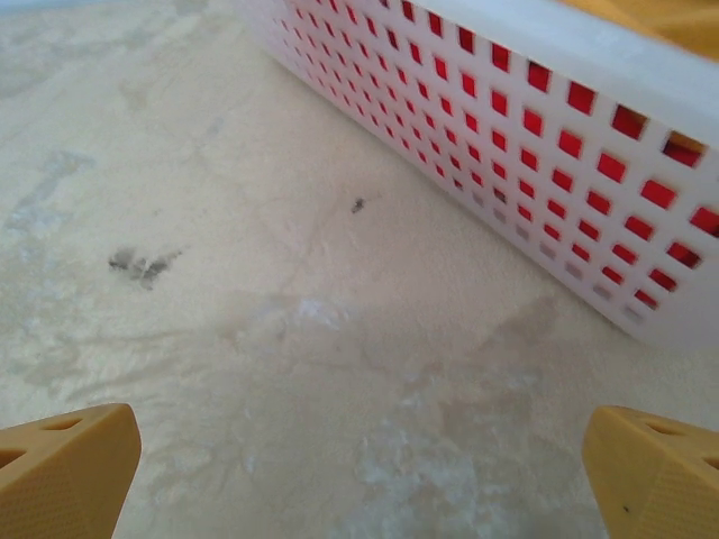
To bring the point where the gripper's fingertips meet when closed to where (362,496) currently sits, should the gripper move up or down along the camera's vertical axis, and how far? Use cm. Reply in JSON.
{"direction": "down", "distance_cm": 3.6}

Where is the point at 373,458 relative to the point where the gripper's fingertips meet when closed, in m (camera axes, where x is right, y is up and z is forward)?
(0.005, -0.026, 0.045)

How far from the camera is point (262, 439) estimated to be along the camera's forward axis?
145 mm

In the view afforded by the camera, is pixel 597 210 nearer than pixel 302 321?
Yes

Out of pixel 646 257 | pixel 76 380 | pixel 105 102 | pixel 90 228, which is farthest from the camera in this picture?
pixel 105 102

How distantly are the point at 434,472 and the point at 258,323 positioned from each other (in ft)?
0.268

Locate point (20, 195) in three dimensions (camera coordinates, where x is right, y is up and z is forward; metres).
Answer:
(-0.173, 0.036, 0.225)

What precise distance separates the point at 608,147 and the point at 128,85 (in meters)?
0.283

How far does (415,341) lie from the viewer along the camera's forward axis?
0.159 metres

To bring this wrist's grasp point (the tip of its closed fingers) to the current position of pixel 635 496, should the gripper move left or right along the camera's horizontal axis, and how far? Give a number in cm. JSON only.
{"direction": "right", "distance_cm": 4.9}

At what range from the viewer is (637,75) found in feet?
0.219

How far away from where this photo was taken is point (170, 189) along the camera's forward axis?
21.7 cm

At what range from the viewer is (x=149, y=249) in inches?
7.73

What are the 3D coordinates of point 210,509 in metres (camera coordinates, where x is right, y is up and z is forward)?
(-0.045, -0.075, 0.135)

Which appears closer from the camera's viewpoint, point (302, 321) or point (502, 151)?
point (502, 151)

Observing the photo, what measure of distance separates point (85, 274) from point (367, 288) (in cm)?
12.4

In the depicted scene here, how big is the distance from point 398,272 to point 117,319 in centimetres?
11.5

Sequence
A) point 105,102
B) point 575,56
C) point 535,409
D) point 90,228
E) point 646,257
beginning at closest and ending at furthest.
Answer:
point 575,56 → point 646,257 → point 535,409 → point 90,228 → point 105,102

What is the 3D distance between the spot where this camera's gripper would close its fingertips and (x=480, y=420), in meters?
0.064

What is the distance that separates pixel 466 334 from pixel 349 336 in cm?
4.2

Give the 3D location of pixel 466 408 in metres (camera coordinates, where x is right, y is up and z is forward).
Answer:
(0.036, -0.046, 0.144)

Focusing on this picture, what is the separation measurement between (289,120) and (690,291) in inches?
7.71

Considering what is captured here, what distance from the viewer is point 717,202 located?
0.252ft

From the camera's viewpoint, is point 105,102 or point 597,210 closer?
point 597,210

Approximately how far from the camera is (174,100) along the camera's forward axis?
26.0 cm

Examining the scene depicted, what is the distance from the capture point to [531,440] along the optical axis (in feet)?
0.449

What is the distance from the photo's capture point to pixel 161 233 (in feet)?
0.661
